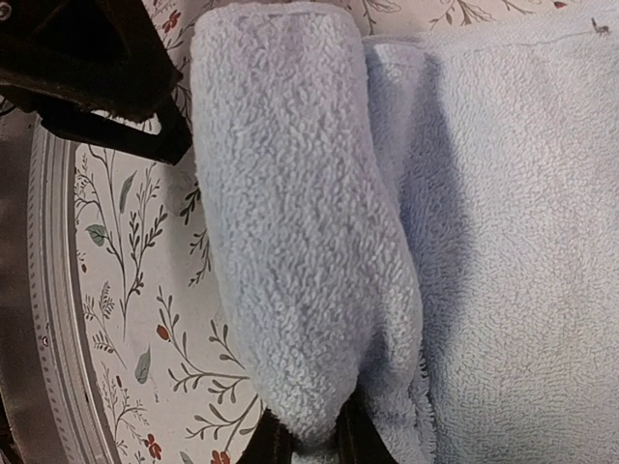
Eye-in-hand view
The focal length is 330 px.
Find the gripper displacement, left-right and up-down in the camera view, that aligns it with the light blue towel seen at 467,142. Tell me briefly.
It needs 2.0 inches right and 2.8 inches up.

Is the light blue towel seen at 467,142 still farther away than 3 inches along the line the tool tip is pointing?
no

